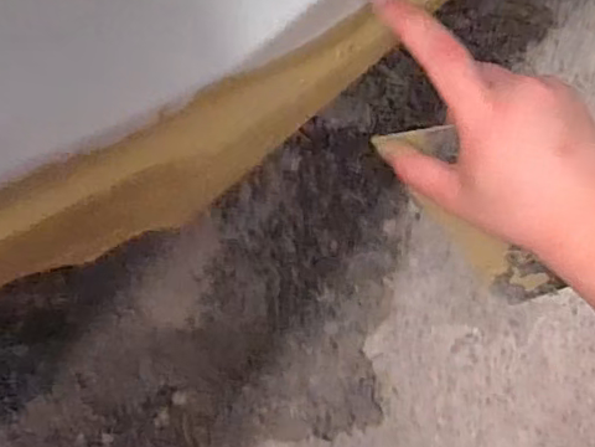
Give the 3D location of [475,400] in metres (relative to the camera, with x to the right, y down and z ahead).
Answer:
(0.183, 0.181, 0.671)

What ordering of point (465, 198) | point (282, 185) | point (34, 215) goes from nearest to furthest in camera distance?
point (34, 215)
point (465, 198)
point (282, 185)

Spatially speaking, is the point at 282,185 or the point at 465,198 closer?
the point at 465,198

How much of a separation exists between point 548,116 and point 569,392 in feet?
1.376

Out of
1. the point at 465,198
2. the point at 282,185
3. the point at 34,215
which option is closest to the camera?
the point at 34,215

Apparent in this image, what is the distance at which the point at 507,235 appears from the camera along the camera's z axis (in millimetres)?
362

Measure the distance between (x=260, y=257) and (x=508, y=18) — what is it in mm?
338

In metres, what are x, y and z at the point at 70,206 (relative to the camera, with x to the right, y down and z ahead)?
(-0.073, -0.004, 0.247)

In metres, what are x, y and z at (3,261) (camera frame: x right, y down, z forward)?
(-0.090, 0.013, 0.234)

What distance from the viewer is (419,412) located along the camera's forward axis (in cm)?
67.8

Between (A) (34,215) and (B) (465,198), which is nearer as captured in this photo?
(A) (34,215)

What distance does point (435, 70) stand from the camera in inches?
13.84

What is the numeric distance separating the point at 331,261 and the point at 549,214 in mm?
353

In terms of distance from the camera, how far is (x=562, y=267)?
0.353 meters

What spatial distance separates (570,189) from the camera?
346mm

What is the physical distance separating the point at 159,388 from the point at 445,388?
287 mm

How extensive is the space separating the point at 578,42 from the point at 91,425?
24.15 inches

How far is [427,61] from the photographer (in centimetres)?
35.2

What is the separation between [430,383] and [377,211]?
0.181m

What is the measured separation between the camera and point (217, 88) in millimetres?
305

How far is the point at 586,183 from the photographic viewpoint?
1.132 ft

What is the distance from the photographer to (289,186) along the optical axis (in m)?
0.694
